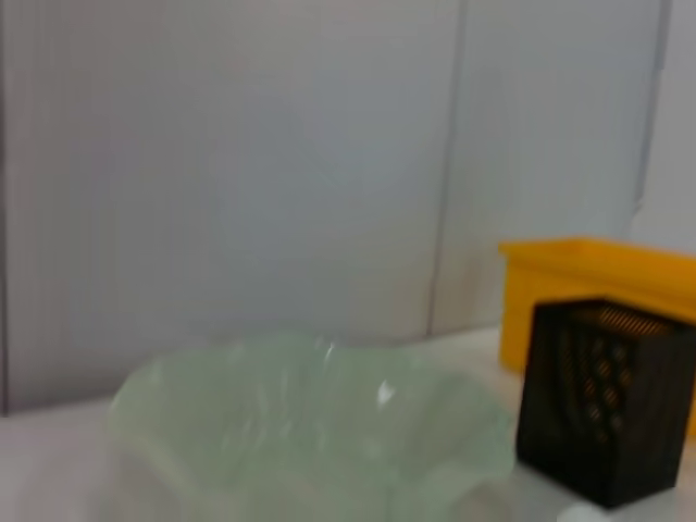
camera range to the fruit plate at (305, 434) - 436 millimetres
camera range to point (214, 60) - 488 millimetres
camera range to point (144, 323) - 497 millimetres
camera range to point (667, 412) - 386 millimetres
